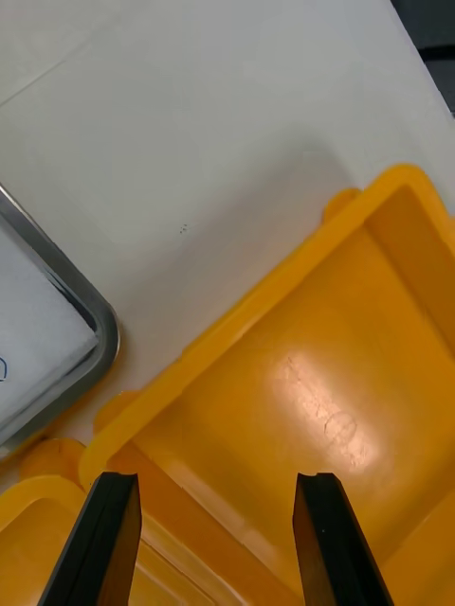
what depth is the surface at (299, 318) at It's about 31.7 centimeters away.
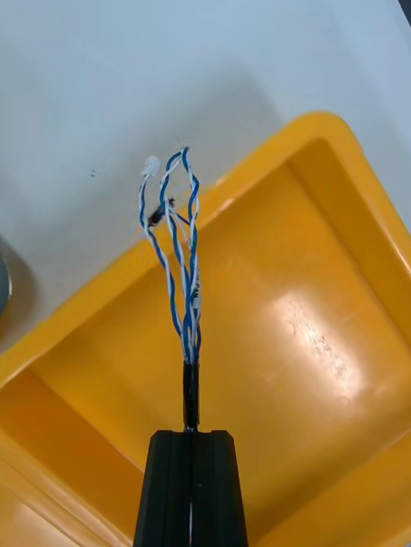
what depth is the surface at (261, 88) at It's about 26.8 centimeters away.
